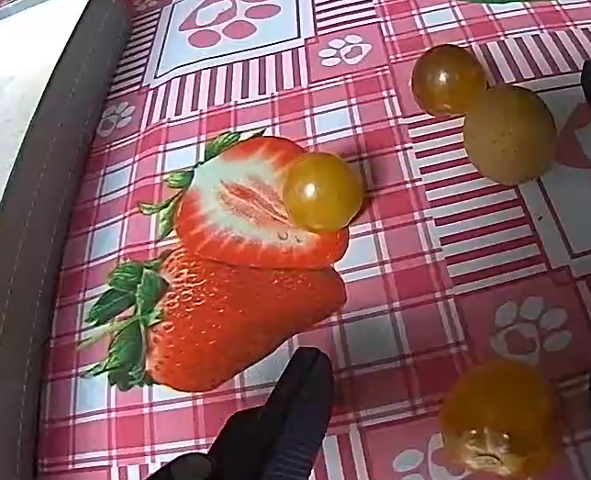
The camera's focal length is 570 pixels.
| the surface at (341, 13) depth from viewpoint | 217 millimetres |
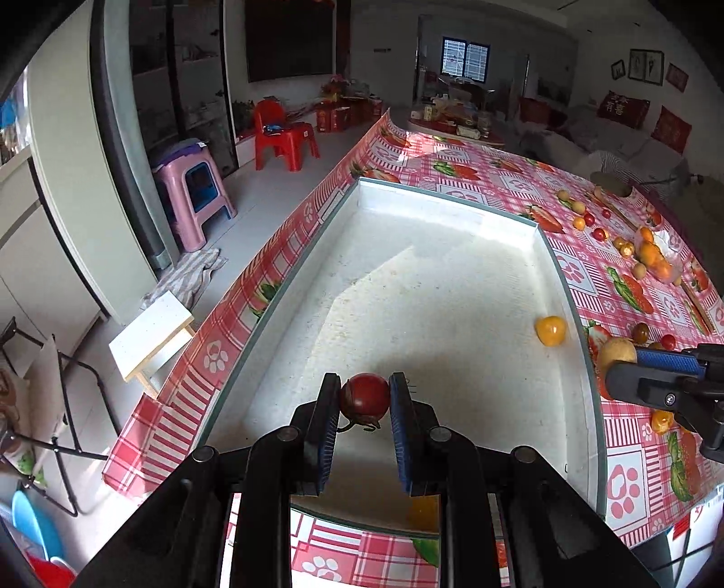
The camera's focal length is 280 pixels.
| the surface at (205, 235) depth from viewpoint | 1228 millimetres |
